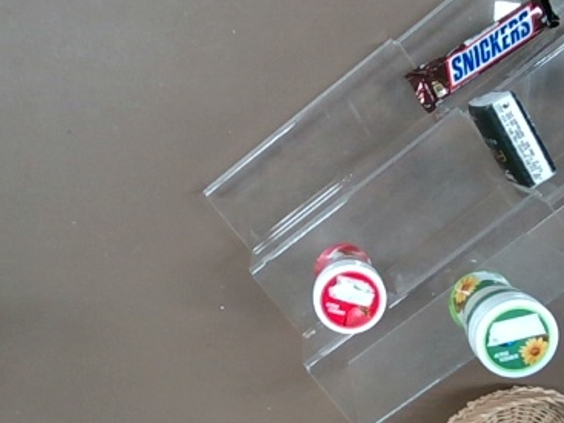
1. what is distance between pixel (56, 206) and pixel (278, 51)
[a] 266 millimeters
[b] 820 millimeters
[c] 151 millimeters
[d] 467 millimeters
a
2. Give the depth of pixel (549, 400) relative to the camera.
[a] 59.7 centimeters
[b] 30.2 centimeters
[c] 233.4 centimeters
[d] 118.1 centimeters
a
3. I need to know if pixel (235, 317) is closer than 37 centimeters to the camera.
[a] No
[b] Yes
a
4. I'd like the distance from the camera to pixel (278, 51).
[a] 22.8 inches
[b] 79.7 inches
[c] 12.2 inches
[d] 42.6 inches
a
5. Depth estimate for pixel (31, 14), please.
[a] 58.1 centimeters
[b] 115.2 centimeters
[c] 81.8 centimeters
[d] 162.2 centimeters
a
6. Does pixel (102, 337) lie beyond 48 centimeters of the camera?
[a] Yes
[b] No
a
